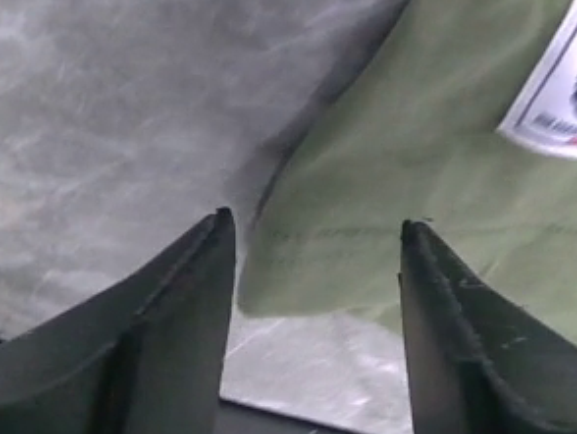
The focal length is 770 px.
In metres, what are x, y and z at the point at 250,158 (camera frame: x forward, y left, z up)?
(0.165, 0.008, 0.013)

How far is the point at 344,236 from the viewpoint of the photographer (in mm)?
183

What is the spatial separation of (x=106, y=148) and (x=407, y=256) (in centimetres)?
6.7

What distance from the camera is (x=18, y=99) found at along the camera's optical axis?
0.146 meters

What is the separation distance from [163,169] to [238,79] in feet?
0.095

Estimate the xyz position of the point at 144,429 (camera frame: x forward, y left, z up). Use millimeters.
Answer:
(91, 16, -24)

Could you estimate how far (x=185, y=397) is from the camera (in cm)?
11.2

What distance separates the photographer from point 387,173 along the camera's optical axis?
0.170 m

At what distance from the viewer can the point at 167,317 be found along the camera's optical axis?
0.099m

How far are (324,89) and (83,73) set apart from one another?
0.046 meters

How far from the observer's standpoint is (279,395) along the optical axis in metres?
0.247

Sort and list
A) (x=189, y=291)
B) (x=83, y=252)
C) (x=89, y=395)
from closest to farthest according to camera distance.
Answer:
(x=89, y=395) < (x=189, y=291) < (x=83, y=252)

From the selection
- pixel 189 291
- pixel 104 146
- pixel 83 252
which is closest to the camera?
pixel 189 291

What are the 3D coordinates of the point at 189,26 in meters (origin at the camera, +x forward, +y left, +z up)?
(0.138, 0.018, 0.034)

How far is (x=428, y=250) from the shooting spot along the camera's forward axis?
0.124 m

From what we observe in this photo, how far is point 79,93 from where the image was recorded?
0.147 m

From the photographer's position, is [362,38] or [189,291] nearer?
[189,291]

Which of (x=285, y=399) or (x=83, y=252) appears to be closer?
(x=83, y=252)

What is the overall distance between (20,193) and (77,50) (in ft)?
0.133

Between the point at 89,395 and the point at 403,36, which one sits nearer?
the point at 89,395

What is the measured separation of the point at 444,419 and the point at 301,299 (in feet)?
0.362

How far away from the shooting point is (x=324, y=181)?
170 millimetres
